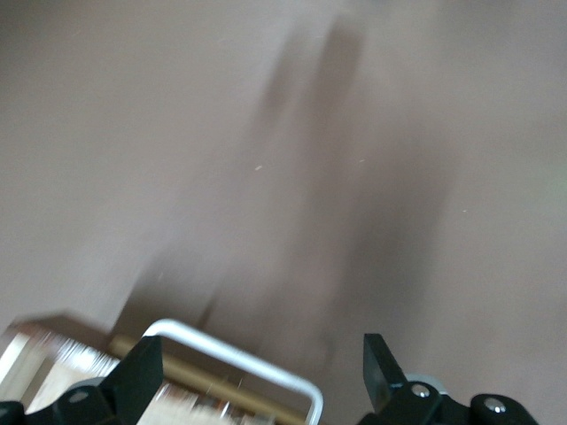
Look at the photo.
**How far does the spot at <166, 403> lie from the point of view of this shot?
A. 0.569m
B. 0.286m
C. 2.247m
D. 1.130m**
B

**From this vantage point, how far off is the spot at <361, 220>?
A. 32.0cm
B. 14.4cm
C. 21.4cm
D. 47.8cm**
D

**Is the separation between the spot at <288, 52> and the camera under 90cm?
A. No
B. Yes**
B

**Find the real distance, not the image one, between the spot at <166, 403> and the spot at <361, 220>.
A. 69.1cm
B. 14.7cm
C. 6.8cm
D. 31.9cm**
D

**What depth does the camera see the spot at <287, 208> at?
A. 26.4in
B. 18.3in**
B

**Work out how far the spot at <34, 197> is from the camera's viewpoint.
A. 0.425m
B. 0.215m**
A

